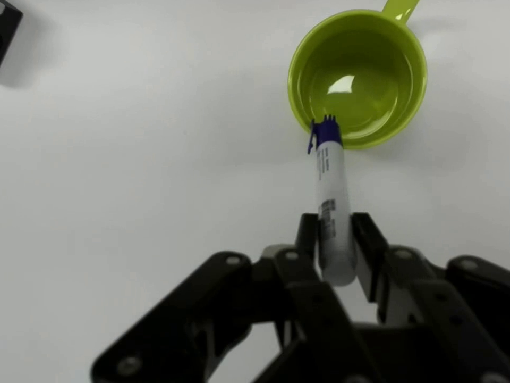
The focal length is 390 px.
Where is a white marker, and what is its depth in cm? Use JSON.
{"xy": [337, 242], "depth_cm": 15.3}
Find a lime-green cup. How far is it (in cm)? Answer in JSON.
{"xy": [358, 71], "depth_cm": 30.2}
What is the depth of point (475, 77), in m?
0.32
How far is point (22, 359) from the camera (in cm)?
45.2
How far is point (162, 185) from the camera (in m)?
0.39
